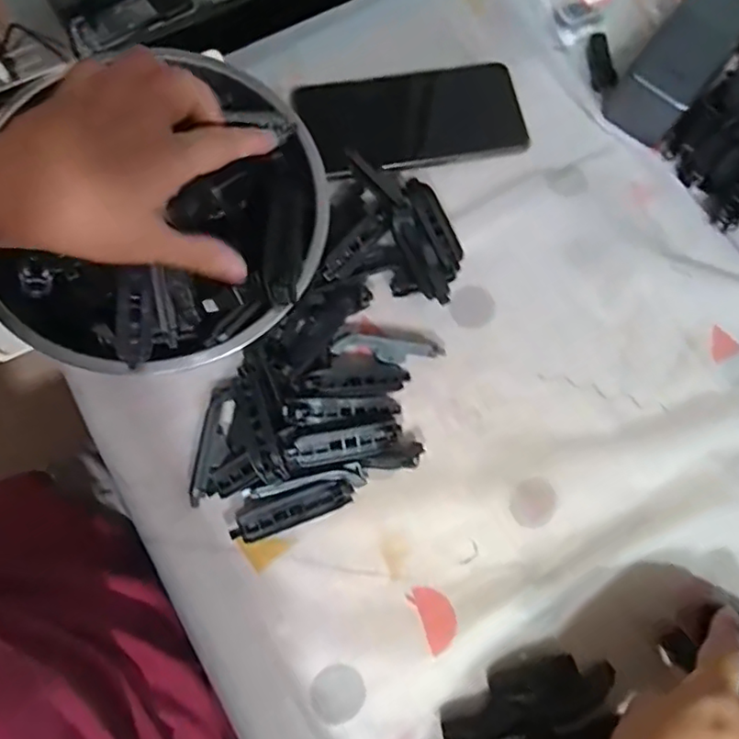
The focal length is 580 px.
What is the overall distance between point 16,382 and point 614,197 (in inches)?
38.57

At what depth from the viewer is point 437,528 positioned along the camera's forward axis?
37.4 cm

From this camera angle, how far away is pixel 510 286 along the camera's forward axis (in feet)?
1.36

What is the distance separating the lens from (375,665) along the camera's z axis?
0.35m

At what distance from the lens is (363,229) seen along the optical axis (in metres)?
0.40

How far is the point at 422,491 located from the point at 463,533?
3.7 centimetres

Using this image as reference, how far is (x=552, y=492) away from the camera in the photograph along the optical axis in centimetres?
38.0

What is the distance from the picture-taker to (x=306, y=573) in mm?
360

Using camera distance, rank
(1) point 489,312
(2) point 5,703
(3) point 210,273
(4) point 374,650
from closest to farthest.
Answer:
1. (2) point 5,703
2. (3) point 210,273
3. (4) point 374,650
4. (1) point 489,312

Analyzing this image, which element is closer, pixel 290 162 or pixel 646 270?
pixel 290 162

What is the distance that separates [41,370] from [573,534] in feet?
3.10

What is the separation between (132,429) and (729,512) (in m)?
0.39

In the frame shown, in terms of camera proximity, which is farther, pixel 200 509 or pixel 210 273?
pixel 200 509

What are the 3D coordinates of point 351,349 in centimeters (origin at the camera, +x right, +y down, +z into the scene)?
(-1.2, -1.4, 39.4)

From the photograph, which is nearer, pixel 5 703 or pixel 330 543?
pixel 5 703

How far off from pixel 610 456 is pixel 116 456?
0.32 m

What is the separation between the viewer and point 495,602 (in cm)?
35.7

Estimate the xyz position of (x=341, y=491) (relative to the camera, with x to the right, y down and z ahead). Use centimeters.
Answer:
(-1.8, 7.6, 36.6)

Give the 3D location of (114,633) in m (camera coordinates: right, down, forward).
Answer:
(-0.152, 0.158, 0.351)

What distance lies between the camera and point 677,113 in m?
0.41

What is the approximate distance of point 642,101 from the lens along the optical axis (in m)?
0.42

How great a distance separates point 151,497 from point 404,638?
0.594 ft

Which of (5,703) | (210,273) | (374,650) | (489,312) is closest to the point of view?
(5,703)
